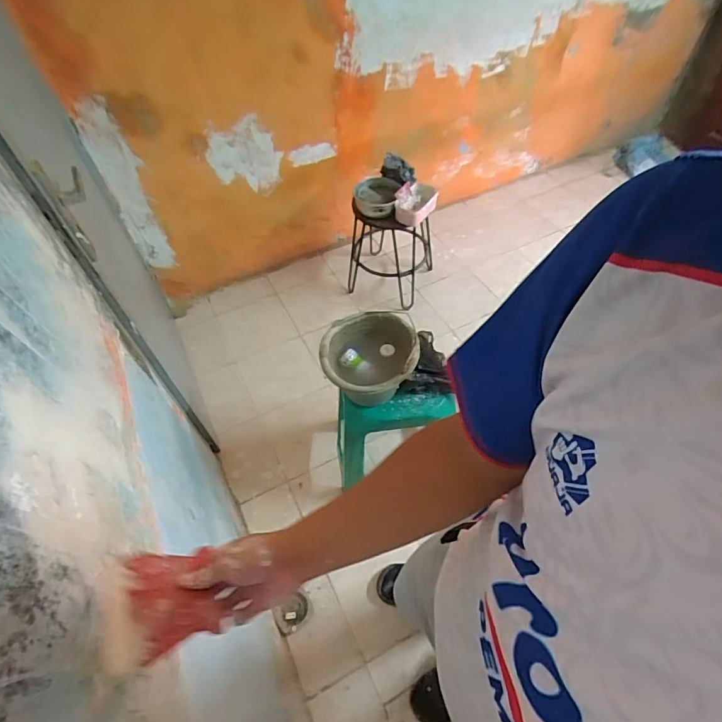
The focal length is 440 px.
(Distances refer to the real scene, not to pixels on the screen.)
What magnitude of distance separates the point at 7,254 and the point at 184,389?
4.230ft

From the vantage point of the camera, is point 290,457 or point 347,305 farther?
point 347,305

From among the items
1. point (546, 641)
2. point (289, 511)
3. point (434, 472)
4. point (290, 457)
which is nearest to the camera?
point (546, 641)

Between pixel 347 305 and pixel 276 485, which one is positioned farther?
pixel 347 305

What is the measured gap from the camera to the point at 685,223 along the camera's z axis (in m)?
0.19

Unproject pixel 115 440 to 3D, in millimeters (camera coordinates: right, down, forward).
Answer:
(-380, 124, 699)

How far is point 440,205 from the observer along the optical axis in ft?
7.71

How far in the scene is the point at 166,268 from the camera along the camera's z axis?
201.5 cm

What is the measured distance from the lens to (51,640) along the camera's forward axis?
0.36 metres

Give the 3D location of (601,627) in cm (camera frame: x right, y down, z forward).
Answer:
(11.5, 12.7, 21.1)

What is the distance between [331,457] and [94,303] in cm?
97.5

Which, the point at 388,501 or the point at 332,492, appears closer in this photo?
the point at 388,501

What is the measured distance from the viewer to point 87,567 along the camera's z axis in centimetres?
45.6

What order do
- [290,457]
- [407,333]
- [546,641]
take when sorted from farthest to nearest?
1. [290,457]
2. [407,333]
3. [546,641]

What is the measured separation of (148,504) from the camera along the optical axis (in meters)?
0.72

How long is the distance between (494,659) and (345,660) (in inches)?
44.21

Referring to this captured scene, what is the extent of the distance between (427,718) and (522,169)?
2.45 metres

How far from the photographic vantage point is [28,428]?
1.521 ft

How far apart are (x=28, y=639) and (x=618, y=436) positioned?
422mm

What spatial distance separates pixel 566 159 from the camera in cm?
247.7

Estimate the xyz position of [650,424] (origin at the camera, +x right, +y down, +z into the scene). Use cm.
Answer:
(12.4, 2.7, 18.7)

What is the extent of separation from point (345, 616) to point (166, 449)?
0.74 meters

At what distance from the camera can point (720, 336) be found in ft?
0.56
